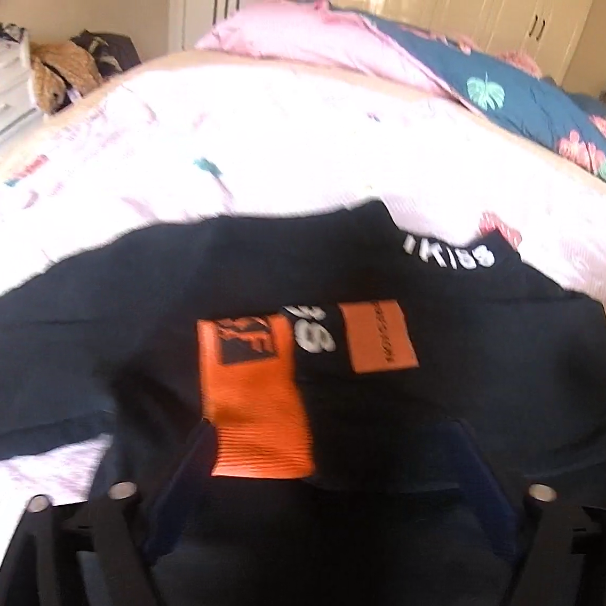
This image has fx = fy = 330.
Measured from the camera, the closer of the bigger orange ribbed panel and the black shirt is the bigger orange ribbed panel.
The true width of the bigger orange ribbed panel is 49 mm.
